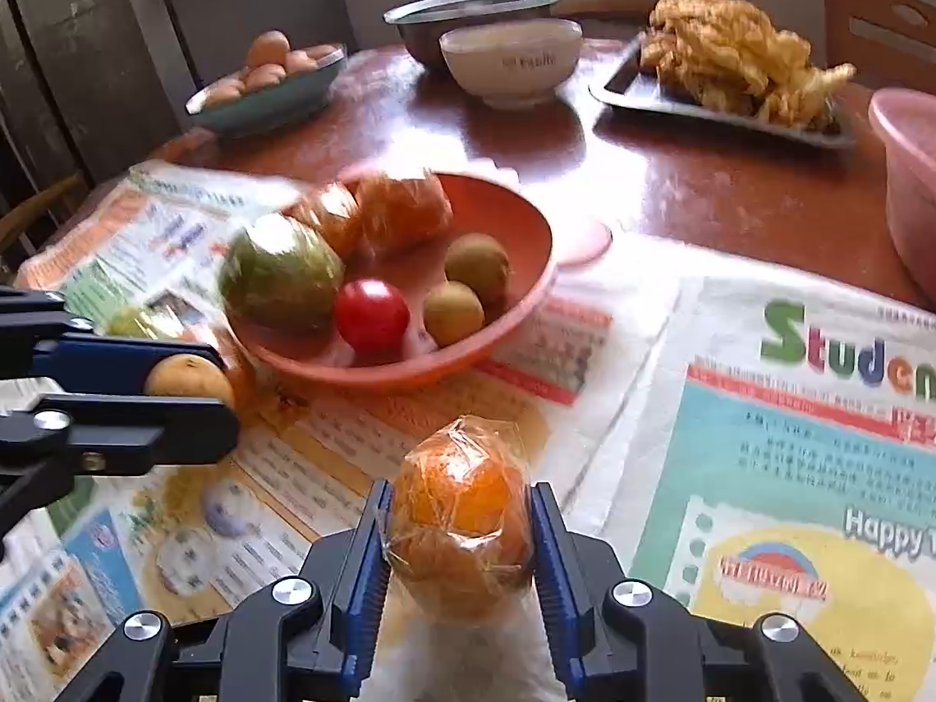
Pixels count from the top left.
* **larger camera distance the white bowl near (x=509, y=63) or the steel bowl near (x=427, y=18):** the steel bowl
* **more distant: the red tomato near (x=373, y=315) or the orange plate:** the orange plate
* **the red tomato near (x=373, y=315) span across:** 2.8 cm
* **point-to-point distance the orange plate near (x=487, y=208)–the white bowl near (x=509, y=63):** 16.9 cm
